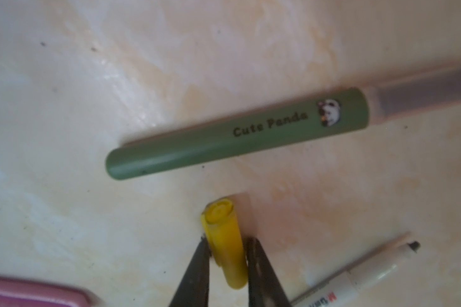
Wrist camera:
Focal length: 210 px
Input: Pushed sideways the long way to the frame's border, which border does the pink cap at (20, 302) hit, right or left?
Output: Right
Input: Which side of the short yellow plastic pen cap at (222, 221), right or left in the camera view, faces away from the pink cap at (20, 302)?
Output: Right
